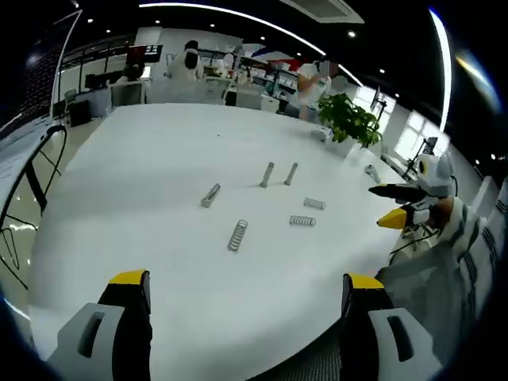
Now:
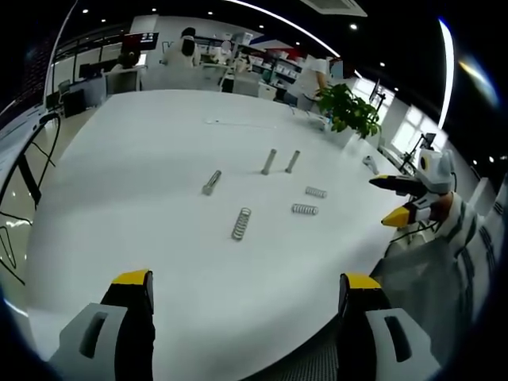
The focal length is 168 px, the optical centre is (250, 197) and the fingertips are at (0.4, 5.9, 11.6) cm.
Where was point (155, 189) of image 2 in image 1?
[156, 201]
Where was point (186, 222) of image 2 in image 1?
[185, 233]
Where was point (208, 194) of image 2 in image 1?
[207, 207]
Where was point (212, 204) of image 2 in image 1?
[210, 216]
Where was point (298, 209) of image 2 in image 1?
[295, 220]
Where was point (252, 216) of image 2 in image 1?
[248, 228]
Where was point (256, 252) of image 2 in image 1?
[252, 263]
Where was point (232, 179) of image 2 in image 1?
[231, 193]
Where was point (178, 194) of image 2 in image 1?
[178, 206]
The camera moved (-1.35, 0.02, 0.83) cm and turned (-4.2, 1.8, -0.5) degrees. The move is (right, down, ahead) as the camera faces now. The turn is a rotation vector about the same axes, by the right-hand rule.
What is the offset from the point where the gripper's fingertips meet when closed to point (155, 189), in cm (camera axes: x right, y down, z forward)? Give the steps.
In image 1: (156, 201)
Lens distortion: too large to triangulate
Depth: about 24.6 cm
Right of the camera: about -15.5 cm
Down from the camera: about -1.4 cm
Offset = (right, down, depth) - fingertips = (-15.5, -1.4, 24.6) - (0.4, 5.9, 11.6) = (-15.9, -7.3, 13.0) cm
Would the fingertips close on that exact spot? no
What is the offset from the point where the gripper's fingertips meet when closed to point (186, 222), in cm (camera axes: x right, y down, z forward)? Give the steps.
In image 1: (185, 233)
Lens distortion: small
Without the rotation = (185, 233) rotated by (4.2, -1.8, 0.5) degrees = (179, 220)
Disparity in x = 179 - 186 = -7 px, too small to triangulate
Depth: about 22.2 cm
Right of the camera: about -8.8 cm
Down from the camera: about 3.4 cm
Offset = (right, down, depth) - fingertips = (-8.8, 3.4, 22.2) - (0.4, 5.9, 11.6) = (-9.2, -2.5, 10.6) cm
Would the fingertips close on that exact spot? no
